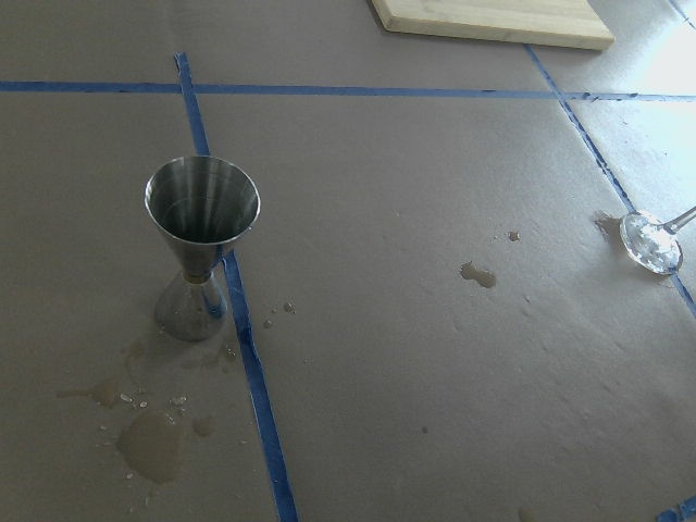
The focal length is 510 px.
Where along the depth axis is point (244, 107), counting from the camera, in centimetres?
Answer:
41 centimetres.
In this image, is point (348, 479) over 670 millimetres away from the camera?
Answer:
No.
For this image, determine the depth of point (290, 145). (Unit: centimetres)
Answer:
41 centimetres.
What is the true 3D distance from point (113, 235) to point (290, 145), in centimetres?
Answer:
15 centimetres.
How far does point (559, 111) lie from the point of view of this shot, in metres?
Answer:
0.55 metres.
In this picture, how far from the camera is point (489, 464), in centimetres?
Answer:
32 centimetres.
